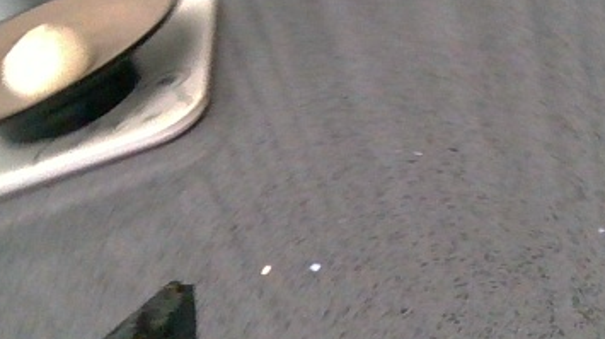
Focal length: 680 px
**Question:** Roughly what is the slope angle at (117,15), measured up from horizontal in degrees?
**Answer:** 17 deg

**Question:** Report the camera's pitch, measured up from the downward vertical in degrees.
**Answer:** 57 deg

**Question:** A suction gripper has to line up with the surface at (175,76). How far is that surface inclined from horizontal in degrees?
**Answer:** 1 deg

